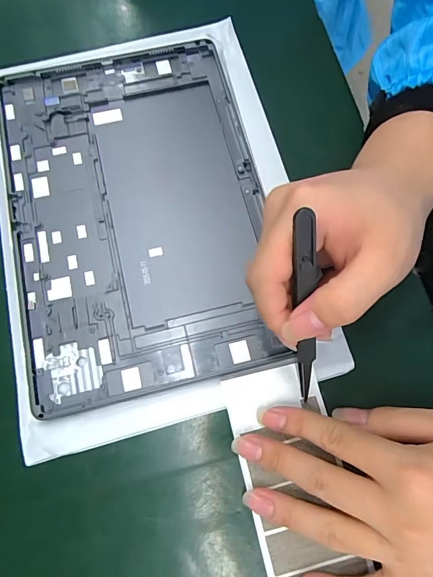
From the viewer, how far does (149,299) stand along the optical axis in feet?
0.804

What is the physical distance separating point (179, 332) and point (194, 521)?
0.108 meters

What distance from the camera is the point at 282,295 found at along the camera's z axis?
0.182 m

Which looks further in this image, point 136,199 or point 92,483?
point 136,199

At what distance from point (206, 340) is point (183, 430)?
0.180ft

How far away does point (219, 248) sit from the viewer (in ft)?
0.848

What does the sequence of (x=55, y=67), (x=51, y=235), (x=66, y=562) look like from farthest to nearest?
(x=55, y=67) > (x=51, y=235) > (x=66, y=562)

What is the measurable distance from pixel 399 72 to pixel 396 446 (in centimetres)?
23.4

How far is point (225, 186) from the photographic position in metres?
0.275

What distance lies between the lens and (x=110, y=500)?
20.8cm

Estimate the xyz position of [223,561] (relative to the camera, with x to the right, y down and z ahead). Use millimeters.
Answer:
(4, 148, 196)

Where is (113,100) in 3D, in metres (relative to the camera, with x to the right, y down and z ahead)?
(-0.077, -0.140, 0.303)

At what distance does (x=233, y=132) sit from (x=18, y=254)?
171mm

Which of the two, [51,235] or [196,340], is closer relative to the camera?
[196,340]

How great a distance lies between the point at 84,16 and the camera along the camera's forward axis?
1.424 feet

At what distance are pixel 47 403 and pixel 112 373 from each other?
40 millimetres

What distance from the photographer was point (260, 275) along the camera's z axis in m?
0.178

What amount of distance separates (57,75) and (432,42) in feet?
0.864

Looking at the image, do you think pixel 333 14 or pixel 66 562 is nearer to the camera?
pixel 66 562

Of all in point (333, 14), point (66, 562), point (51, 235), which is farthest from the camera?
point (333, 14)

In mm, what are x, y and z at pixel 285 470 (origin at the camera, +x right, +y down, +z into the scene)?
(37, 97, 195)

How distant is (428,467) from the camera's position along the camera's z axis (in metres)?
0.166

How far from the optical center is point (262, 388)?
0.737ft
